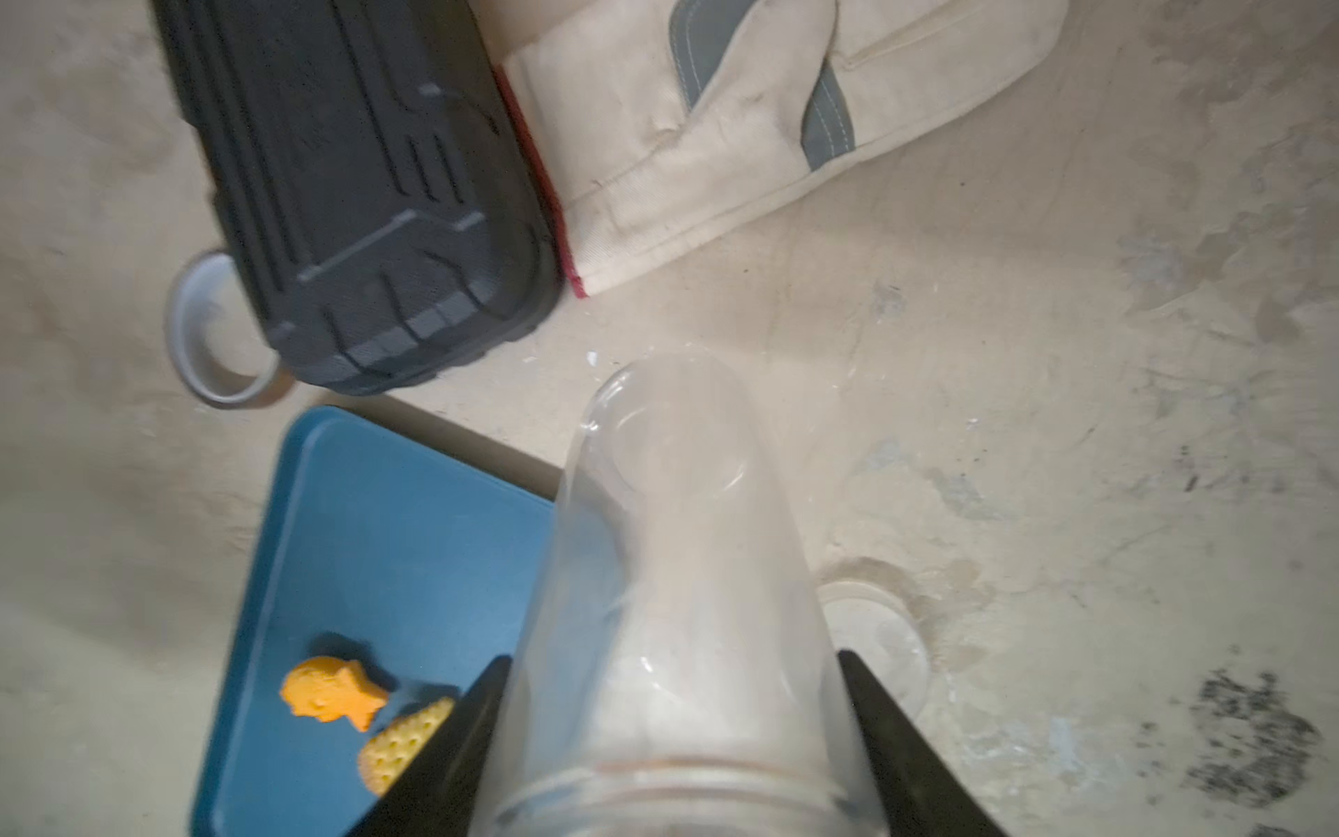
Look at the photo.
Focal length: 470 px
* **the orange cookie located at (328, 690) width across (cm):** 3.5
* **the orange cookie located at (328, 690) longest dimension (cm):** 6.0
